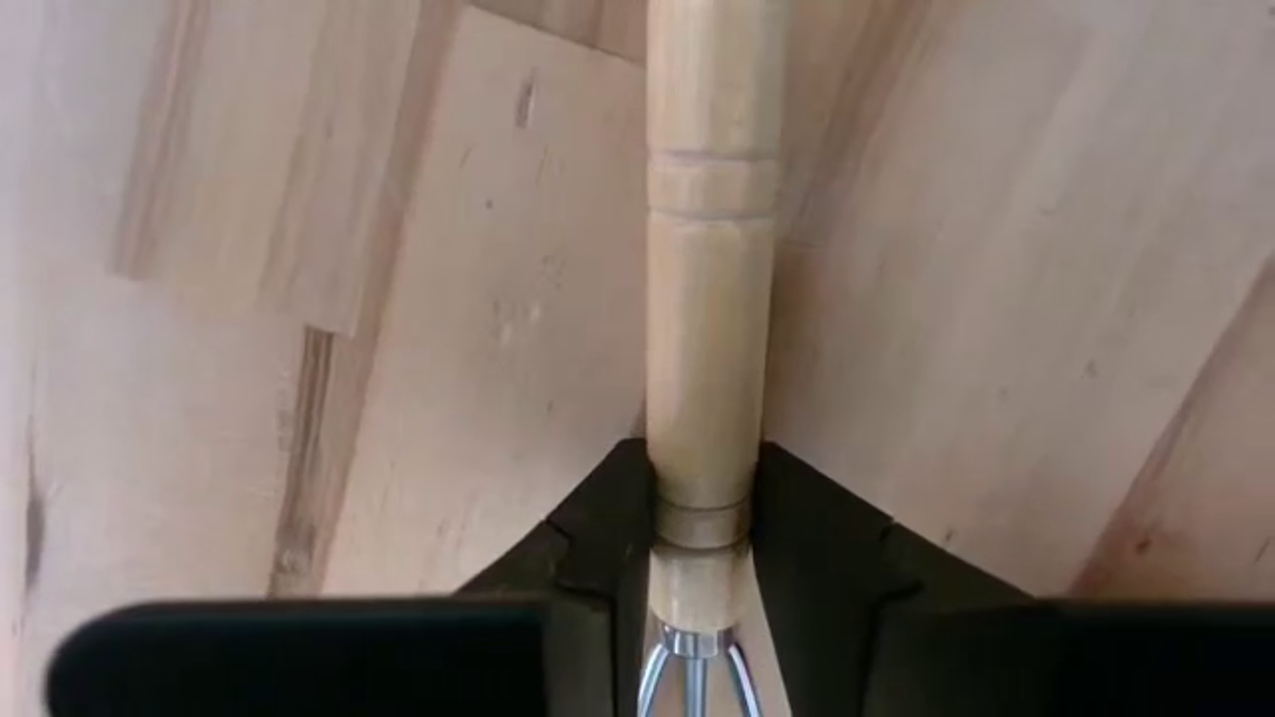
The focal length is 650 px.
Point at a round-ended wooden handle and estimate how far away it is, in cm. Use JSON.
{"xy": [714, 52], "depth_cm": 7.4}
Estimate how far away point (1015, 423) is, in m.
0.114
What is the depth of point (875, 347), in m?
0.107
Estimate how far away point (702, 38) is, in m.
0.073
